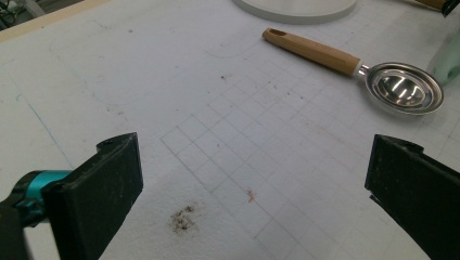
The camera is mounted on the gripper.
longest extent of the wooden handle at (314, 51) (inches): 4.5
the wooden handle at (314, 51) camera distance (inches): 10.6
